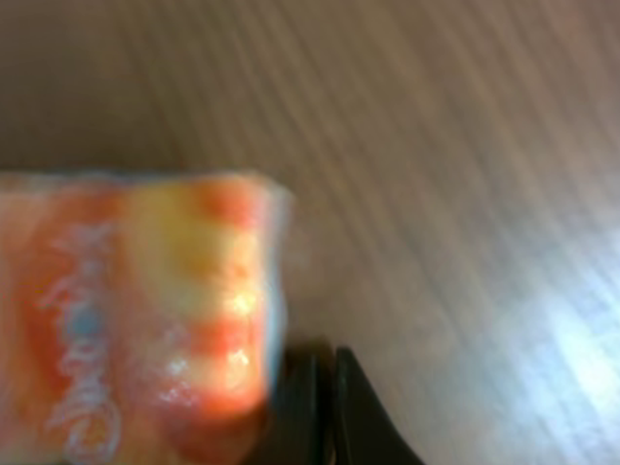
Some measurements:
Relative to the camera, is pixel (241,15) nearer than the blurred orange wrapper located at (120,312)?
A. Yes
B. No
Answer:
B
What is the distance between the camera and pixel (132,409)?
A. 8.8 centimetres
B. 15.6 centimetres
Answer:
A
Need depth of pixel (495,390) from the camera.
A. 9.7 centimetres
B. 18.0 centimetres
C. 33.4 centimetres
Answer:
A
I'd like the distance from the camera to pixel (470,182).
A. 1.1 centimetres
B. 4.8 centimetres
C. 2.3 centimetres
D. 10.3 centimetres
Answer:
D
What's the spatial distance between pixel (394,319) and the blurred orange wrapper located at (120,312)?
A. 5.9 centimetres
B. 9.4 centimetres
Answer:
A
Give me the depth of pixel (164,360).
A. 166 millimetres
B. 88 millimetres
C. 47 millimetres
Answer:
B
